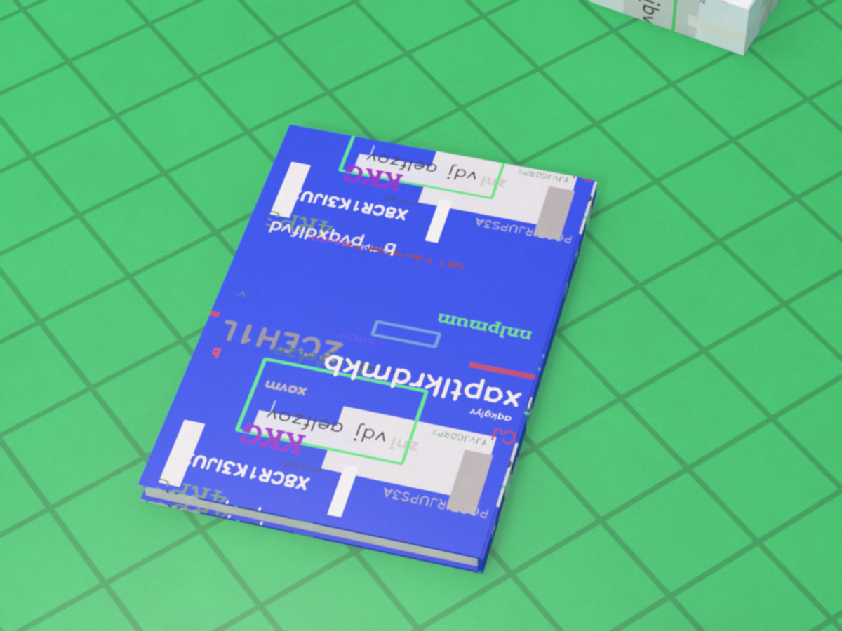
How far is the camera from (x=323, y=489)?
0.871 metres

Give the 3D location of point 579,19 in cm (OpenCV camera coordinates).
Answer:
(6.8, -12.7, 104.1)

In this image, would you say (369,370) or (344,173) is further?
(344,173)

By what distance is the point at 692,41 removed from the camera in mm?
1031

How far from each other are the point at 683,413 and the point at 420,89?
19.9cm

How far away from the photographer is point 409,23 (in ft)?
3.414

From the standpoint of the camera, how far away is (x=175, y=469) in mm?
878

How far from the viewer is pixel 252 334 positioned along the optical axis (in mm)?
918

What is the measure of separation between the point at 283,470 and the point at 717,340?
177 millimetres

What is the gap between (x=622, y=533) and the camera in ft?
2.849

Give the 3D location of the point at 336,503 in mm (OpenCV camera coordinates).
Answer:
(-30, 67, 867)

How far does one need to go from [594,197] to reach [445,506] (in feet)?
0.545

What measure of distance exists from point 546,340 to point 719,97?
0.519 feet

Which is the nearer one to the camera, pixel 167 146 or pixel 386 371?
pixel 386 371

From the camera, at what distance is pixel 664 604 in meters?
0.849

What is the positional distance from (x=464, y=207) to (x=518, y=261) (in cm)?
3.5

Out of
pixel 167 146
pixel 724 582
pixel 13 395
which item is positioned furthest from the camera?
pixel 167 146

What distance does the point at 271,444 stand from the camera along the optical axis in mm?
884

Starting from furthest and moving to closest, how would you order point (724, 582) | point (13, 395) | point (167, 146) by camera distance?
point (167, 146), point (13, 395), point (724, 582)

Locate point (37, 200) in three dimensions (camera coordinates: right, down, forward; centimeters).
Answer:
(-15.5, -4.6, 97.7)

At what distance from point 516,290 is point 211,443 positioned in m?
0.134

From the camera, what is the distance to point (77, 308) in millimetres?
940
